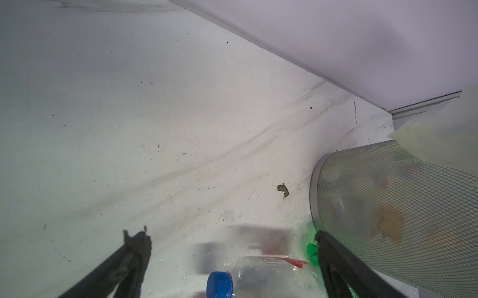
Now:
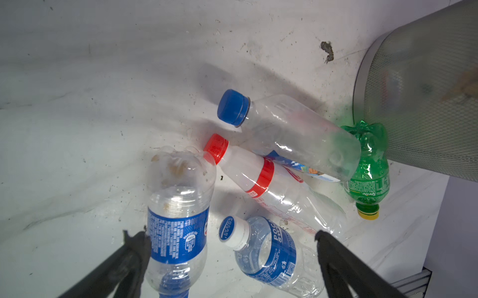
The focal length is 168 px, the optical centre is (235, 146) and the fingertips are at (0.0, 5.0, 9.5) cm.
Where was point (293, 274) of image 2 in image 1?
out of view
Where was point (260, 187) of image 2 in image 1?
out of view
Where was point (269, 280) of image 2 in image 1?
out of view
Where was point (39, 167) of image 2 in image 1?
out of view
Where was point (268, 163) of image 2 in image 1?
out of view
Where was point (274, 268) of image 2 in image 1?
out of view
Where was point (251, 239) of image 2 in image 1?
out of view
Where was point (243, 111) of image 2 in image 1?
[228, 291]
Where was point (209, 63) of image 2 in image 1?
[195, 243]
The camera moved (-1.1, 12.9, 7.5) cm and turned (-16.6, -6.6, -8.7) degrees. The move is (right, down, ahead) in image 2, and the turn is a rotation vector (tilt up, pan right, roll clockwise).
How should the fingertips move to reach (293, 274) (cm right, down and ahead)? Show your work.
Same point in image 1: out of view, so can't triangulate
Depth by eye ≈ 19.9 cm
Right of the camera ≈ 6.9 cm
Down from the camera ≈ 14.2 cm
From the fingertips = (right, down, depth) - fingertips = (6.9, 14.2, 19.9) - (0.0, 5.0, 9.5) = (6.9, 9.2, 10.4) cm
Between the fingers? no
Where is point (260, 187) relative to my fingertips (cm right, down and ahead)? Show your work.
Same point in image 1: out of view, so can't triangulate
Depth by eye ≈ 18.2 cm
Right of the camera ≈ 2.7 cm
Down from the camera ≈ 4.1 cm
From the fingertips = (right, down, depth) - fingertips = (2.7, 4.1, 18.2) - (0.0, 5.0, 9.5) = (2.7, -0.9, 8.7) cm
Between the fingers? no
